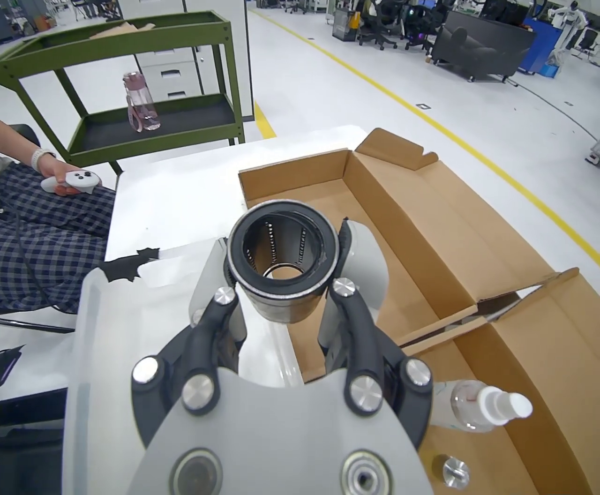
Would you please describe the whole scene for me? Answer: A gripper is holding a hollow metal part above a white work surface, beside an open cardboard box with a white-capped bottle in it. On the left, a seated person in checked clothing holds a white controller near a green cart with a pink-tinted bottle on its lower shelf. Behind them is a bright indoor workspace with a white floor, a yellow line and office chairs.
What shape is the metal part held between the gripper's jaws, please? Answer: A hollow cylinder
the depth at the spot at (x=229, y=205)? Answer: 433 millimetres
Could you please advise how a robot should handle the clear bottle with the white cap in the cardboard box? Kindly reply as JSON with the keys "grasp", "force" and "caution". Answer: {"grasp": "Close the jaws around the middle of the bottle's body rather than its cap", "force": "gentle to moderate", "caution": "Avoid squeezing hard, as the bottle may deform or leak, and lift it clear of the box's sides"}
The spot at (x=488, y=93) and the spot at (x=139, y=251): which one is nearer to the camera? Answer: The spot at (x=139, y=251)
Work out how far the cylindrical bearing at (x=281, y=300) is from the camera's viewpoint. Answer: 96 millimetres
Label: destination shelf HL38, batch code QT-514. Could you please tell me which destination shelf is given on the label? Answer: The destination shelf on the label is HL38.
